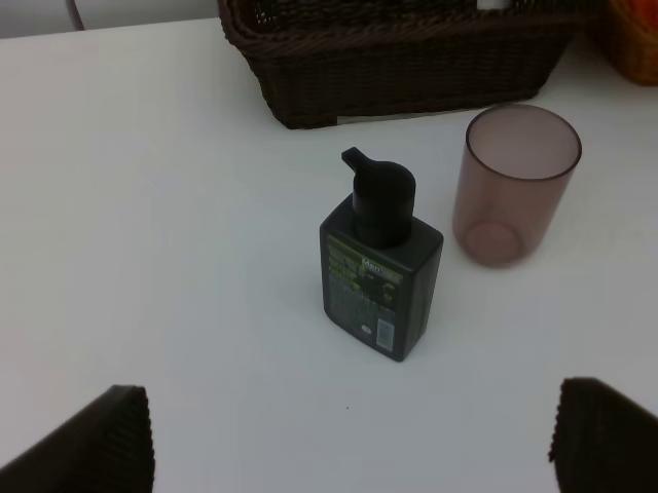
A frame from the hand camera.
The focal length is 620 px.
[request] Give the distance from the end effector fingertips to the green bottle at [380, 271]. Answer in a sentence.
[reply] The Euclidean distance from the gripper fingertips to the green bottle at [380, 271] is 8.2 inches.
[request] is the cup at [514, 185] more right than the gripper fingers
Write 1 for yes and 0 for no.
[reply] 1
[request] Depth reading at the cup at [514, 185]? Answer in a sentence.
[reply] In camera coordinates, the cup at [514, 185] has a depth of 14.3 inches.
